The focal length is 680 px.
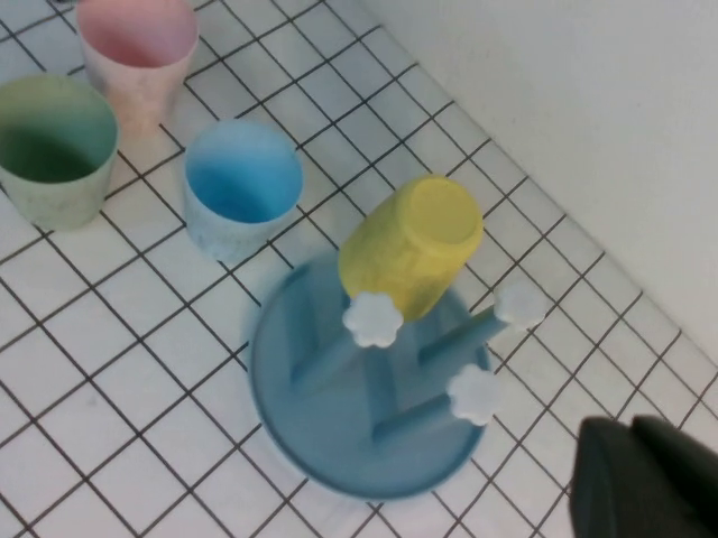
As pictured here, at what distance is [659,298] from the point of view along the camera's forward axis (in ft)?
2.013

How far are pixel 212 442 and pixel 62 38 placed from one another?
33.0 cm

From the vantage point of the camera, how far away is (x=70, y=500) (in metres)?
0.414

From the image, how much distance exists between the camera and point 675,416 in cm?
58.0

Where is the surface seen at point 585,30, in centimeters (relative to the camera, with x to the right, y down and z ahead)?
(17.2, -19.1, 51.8)

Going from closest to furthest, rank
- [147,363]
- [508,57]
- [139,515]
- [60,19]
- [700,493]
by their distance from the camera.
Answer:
[700,493], [139,515], [147,363], [60,19], [508,57]

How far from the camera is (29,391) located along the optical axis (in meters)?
0.430

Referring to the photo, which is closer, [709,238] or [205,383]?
[205,383]

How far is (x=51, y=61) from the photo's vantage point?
1.698 feet

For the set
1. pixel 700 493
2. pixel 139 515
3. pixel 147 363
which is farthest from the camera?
pixel 147 363

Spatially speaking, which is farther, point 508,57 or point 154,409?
point 508,57

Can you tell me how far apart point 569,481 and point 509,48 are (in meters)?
0.355

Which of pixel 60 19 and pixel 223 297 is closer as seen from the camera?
pixel 223 297

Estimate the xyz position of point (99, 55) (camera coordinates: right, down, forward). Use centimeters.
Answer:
(-16.4, -14.6, 43.7)

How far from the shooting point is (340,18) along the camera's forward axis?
24.64 inches

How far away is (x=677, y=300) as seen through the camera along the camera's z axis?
0.603 metres

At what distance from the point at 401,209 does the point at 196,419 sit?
0.198 metres

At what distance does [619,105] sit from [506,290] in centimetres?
22.8

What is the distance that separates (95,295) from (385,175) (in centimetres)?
25.2

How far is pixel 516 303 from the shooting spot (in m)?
0.397

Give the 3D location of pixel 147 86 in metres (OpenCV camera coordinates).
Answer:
(-0.143, -0.135, 0.468)

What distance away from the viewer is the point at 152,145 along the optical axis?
20.42 inches

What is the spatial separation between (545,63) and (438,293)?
0.801 feet
